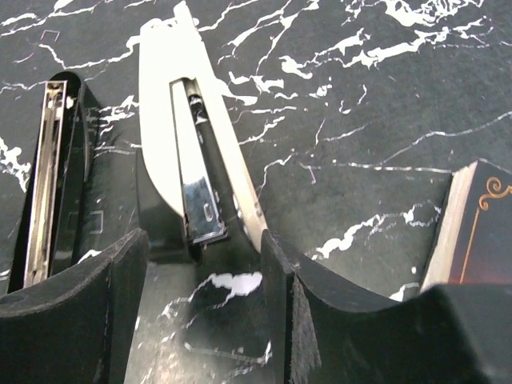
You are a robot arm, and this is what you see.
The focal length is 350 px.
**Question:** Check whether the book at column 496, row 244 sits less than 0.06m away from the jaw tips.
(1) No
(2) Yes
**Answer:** 1

